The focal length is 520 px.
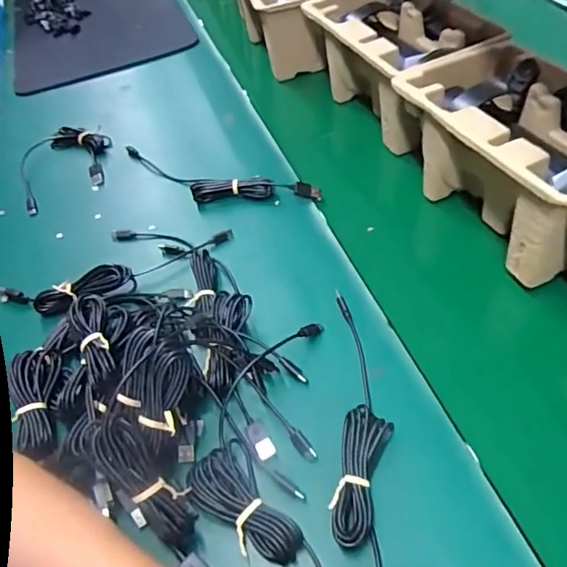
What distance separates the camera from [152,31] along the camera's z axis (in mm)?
887

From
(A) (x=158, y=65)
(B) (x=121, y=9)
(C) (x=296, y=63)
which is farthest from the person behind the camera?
(B) (x=121, y=9)

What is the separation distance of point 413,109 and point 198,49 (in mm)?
476

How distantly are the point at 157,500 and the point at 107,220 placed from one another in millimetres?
346

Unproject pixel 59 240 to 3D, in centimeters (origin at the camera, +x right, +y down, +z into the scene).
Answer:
(-24.4, -4.6, 56.8)

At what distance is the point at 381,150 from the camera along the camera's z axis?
66.5 centimetres

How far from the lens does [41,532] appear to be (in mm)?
313

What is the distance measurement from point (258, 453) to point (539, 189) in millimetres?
279

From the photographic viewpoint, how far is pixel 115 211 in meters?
0.593

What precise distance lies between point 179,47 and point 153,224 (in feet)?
1.402

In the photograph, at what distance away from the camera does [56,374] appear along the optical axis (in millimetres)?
424

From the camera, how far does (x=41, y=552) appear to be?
0.995 feet

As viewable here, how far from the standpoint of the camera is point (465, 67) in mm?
508

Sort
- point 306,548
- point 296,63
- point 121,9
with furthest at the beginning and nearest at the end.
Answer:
1. point 121,9
2. point 296,63
3. point 306,548

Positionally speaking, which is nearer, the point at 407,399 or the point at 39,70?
the point at 407,399

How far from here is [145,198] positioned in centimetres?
60.5

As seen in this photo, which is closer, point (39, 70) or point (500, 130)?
point (500, 130)

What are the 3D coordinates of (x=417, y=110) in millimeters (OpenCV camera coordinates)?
(125, -161, 487)

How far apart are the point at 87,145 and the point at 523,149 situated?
0.524m

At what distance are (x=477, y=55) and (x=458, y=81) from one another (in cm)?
3.4

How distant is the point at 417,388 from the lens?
0.405 metres

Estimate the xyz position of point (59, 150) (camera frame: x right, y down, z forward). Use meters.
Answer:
(-0.293, -0.175, 0.683)

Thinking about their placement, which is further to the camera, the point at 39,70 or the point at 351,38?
the point at 39,70
